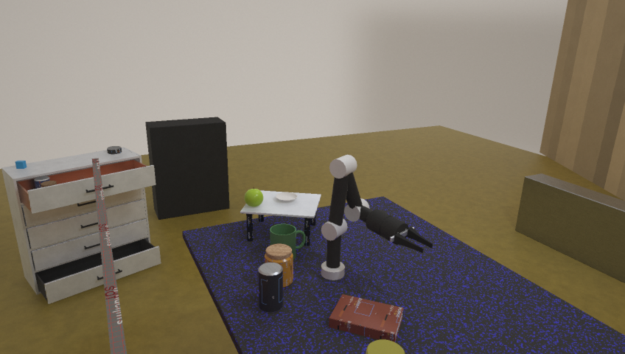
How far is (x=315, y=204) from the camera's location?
1.640 meters

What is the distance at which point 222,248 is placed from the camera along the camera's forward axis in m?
1.564

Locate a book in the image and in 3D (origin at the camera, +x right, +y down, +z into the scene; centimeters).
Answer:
(366,318), at (14.0, 36.5, 115.9)

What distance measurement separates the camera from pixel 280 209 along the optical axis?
1.594 metres

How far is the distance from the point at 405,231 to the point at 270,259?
39.6 cm

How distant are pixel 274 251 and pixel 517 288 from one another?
742 mm

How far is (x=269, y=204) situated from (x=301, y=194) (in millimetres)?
158

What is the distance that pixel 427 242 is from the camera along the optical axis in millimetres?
1213

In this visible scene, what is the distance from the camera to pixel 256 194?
1579 mm

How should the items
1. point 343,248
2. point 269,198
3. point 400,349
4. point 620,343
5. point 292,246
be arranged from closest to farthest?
point 400,349 → point 620,343 → point 292,246 → point 343,248 → point 269,198

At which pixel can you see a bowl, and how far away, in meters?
(286,196), 1.700 meters

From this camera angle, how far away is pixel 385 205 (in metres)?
1.967

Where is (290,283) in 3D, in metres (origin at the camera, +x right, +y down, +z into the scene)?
(-0.065, 0.319, 1.345)

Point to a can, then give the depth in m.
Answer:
[270,287], 1.188 m

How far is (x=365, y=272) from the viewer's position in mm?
1427

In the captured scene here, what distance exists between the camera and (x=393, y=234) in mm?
1236

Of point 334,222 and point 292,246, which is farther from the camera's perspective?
point 292,246

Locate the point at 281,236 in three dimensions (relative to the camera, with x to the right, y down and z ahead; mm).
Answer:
(-101, 191, 1447)

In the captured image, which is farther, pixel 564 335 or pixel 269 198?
pixel 269 198

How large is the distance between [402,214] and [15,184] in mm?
2001
